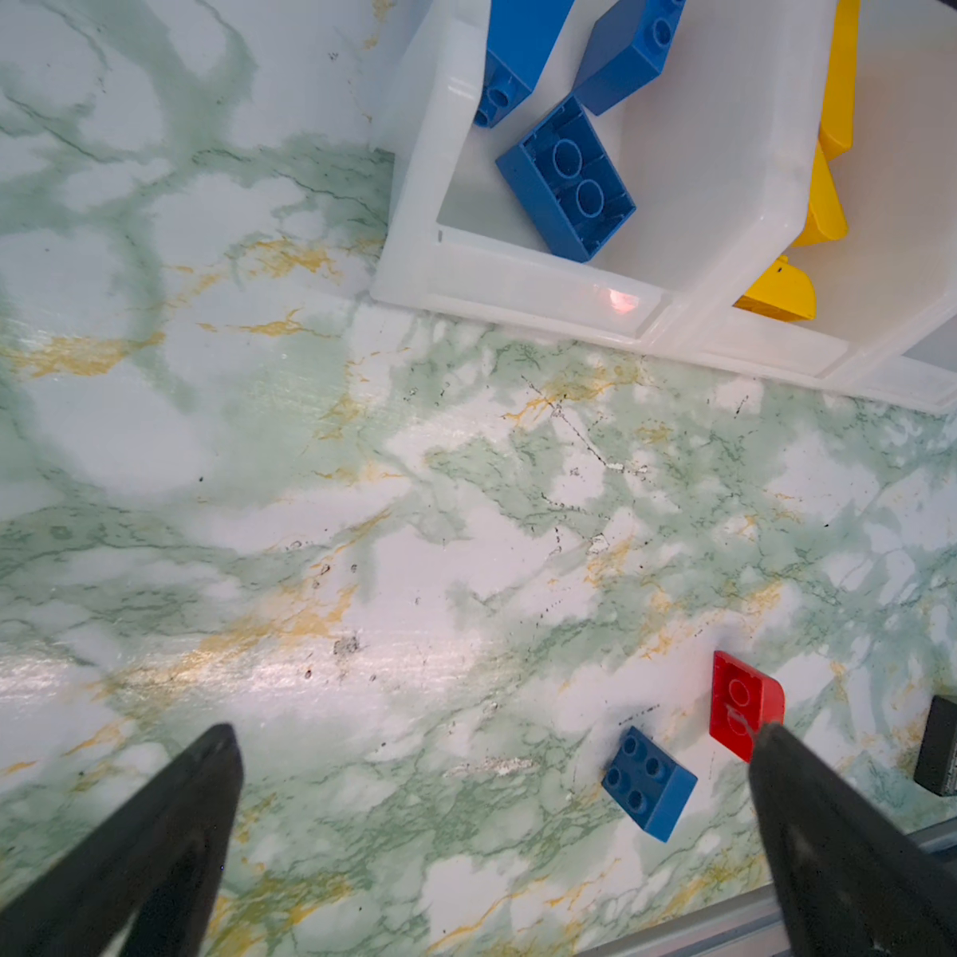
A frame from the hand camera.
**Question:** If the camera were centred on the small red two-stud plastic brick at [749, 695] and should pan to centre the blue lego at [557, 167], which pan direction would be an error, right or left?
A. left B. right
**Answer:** B. right

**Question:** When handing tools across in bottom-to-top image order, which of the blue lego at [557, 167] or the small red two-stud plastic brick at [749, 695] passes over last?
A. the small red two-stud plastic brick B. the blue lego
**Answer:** B. the blue lego

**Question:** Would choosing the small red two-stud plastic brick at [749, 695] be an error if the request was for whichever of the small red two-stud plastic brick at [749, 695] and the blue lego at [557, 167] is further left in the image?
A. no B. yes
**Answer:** B. yes

